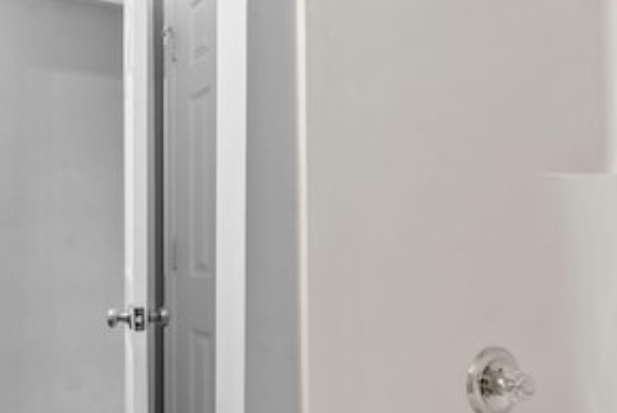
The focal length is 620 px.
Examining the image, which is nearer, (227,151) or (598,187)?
(227,151)

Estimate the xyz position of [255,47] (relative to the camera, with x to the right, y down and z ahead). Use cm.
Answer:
(-11, -30, 121)

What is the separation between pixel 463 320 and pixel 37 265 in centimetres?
240

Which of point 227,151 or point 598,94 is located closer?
point 227,151

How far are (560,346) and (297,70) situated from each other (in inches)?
35.4

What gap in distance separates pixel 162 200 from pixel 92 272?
46.5 inches

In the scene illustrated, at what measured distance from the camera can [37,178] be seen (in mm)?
3060

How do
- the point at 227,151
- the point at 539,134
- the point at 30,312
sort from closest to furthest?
1. the point at 227,151
2. the point at 539,134
3. the point at 30,312

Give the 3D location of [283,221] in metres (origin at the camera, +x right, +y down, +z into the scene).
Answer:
(-0.06, 0.03, 1.21)

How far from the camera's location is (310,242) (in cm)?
121

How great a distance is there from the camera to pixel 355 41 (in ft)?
4.23

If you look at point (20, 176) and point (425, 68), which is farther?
point (20, 176)

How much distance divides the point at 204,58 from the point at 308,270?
43.2 inches

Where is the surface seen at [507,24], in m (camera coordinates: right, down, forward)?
(0.42, -0.39, 1.53)

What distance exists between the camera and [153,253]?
2.26 metres

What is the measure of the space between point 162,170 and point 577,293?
139cm

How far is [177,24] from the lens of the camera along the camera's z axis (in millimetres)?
2252

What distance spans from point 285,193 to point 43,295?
232cm

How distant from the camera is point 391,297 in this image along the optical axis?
4.22 feet

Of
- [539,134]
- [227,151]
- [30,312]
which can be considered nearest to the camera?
[227,151]

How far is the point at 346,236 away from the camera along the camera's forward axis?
1244 mm

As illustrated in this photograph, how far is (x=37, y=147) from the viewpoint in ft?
10.0

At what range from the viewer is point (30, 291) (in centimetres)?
301
